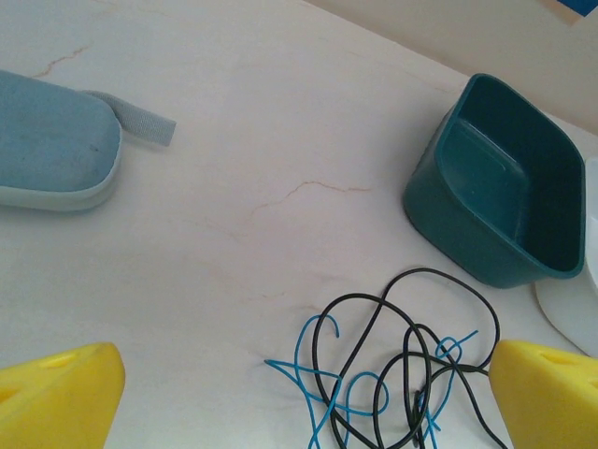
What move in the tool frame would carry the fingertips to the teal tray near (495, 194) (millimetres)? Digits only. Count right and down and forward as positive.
(224, 81, 330)

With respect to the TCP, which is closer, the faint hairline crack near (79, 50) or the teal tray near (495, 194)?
faint hairline crack

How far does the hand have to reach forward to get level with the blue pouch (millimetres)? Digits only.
140

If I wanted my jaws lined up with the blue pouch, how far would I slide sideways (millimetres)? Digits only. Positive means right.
-139

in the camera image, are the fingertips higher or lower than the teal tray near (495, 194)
lower

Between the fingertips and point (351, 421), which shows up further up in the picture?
the fingertips

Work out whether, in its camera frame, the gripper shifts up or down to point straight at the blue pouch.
up

